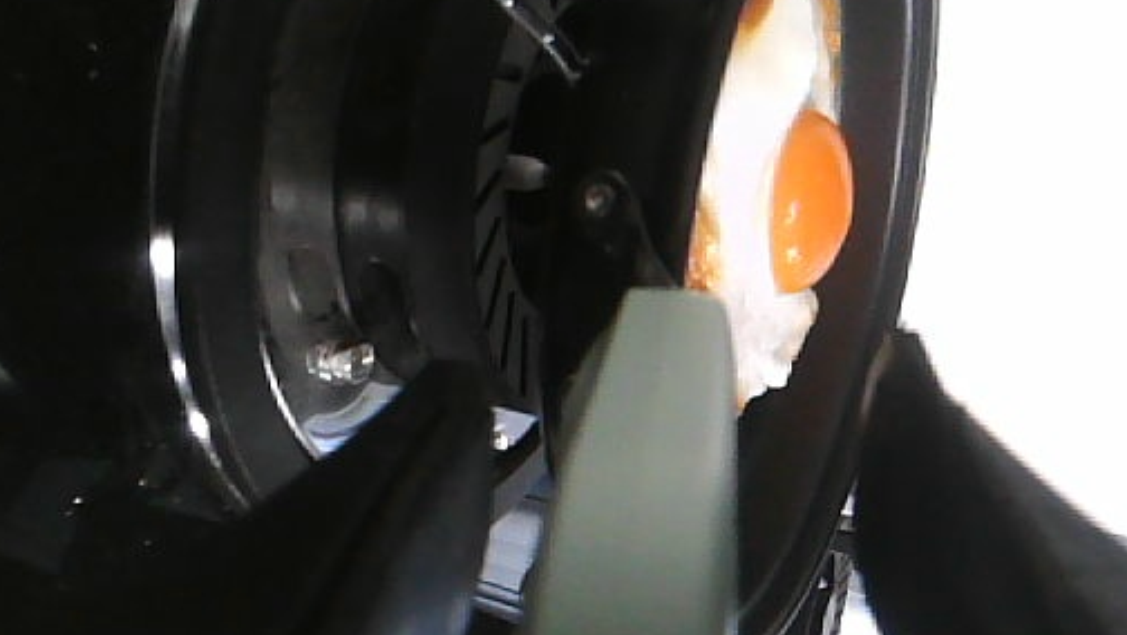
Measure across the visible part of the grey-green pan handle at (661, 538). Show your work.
Real size ≈ 1.4 cm
Opposite edges: (539, 537), (733, 539)
Apparent size = √((733 − 539)² + (539 − 537)²) = 194 px
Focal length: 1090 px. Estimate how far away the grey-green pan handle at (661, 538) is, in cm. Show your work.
Depth = focal length × real size / apparent size = 1090 × 1.4 / 194 = 7.9 cm
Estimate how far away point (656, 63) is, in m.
0.152
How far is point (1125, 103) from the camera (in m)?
0.592
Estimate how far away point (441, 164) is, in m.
0.186
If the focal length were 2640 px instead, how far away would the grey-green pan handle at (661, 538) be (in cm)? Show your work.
Depth = focal length × real size / apparent size = 2640 × 1.4 / 194 = 19.1 cm
